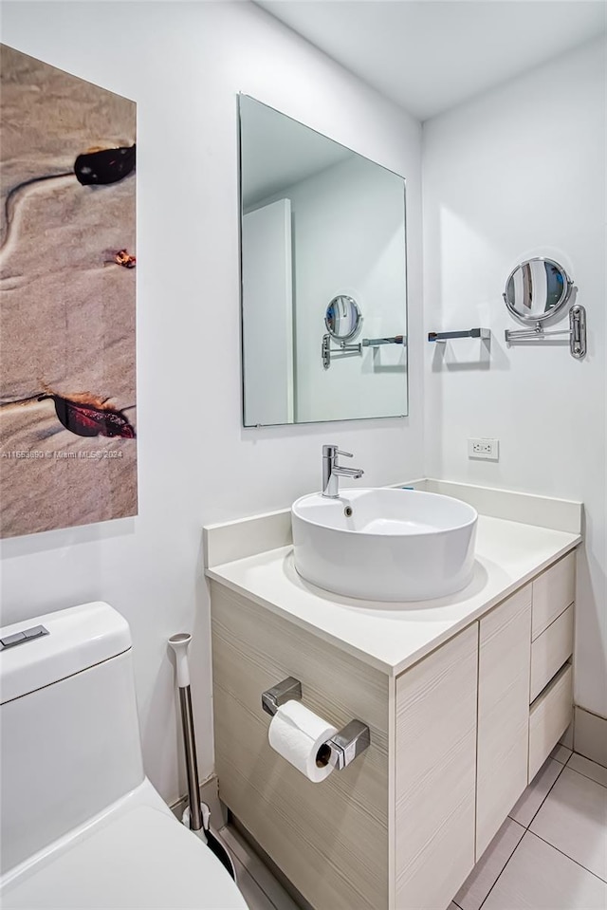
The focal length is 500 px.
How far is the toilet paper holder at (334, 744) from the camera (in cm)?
92.1
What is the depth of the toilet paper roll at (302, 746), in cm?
94.7
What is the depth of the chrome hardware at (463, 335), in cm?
179.1
